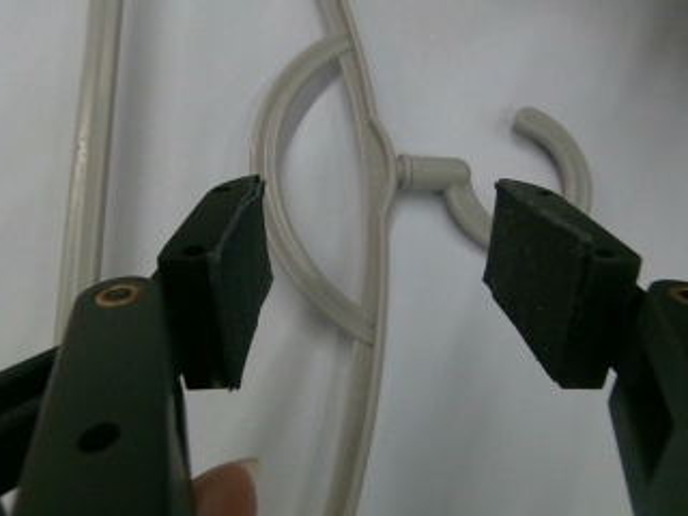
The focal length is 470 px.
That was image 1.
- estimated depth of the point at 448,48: 0.205 meters
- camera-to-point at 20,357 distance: 0.145 meters
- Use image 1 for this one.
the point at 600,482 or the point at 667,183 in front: The point at 600,482
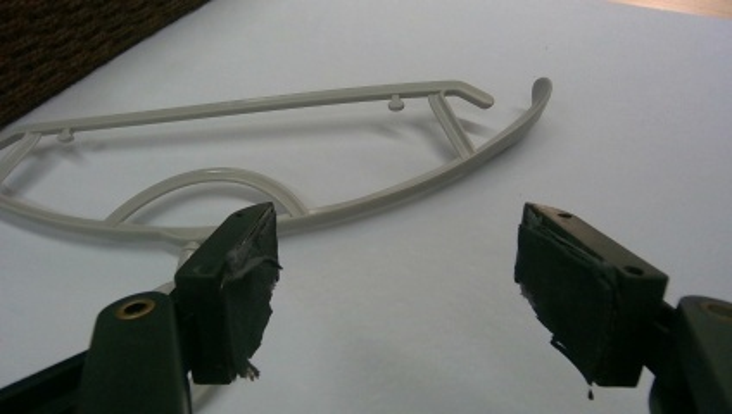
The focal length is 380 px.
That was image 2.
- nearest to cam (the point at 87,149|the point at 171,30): The point at 87,149
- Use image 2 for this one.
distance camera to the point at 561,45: 0.295 meters
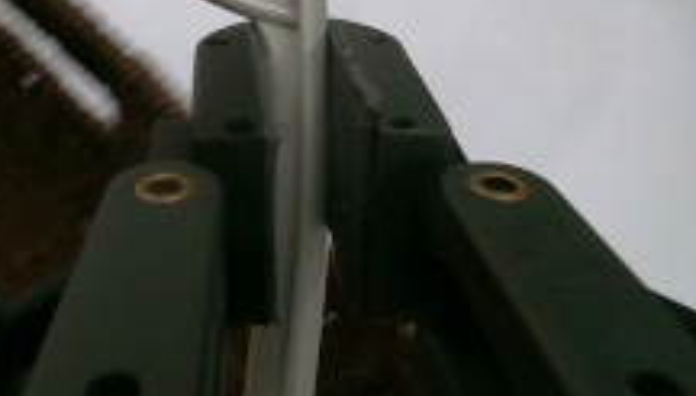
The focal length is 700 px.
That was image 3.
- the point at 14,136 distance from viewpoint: 0.255 meters
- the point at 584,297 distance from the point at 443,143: 0.027 meters
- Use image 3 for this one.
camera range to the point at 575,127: 0.368 meters
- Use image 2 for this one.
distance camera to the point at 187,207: 0.232 meters
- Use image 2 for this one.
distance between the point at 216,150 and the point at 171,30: 0.186 meters
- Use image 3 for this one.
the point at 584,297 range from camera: 0.066 meters
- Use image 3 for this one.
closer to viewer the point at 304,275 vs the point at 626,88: The point at 304,275
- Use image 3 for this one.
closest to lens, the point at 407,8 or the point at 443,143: The point at 443,143
